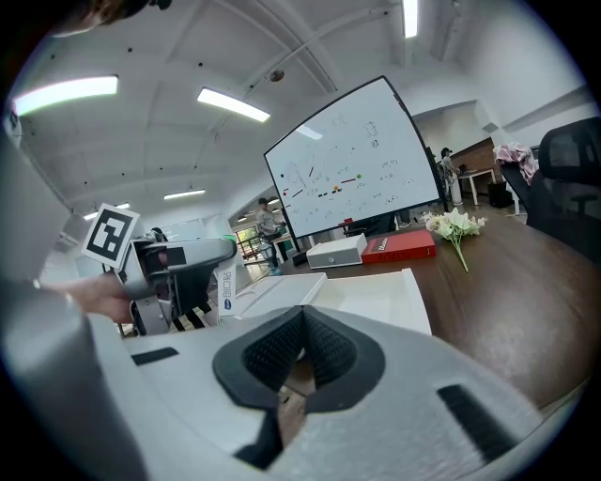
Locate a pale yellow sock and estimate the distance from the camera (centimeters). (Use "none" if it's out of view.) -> none
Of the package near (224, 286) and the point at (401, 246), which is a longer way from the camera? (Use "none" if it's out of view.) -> The point at (401, 246).
